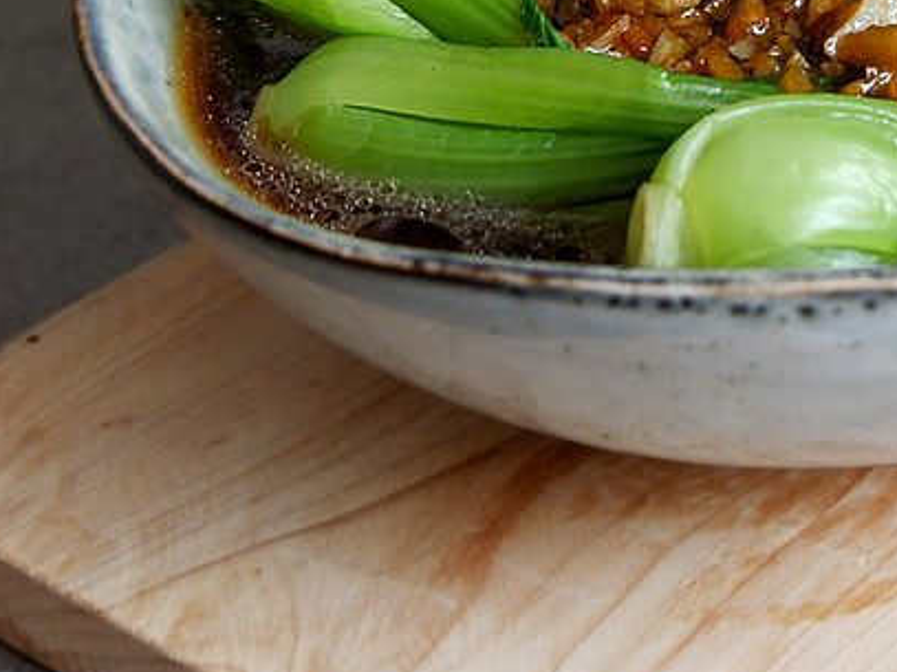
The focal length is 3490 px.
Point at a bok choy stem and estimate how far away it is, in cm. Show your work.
Pixel: (488, 117)
Endpoints: (254, 109), (774, 89)
Size in the image = sqrt((774 - 254)**2 + (109 - 89)**2) = 520 px
Actual size ~ 6.0 cm
Depth = focal length * actual size / size in the image = 3490 * 6.0 / 520 = 40.3 cm
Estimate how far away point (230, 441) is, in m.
0.427
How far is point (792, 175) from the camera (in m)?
0.381
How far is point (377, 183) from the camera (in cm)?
41.2
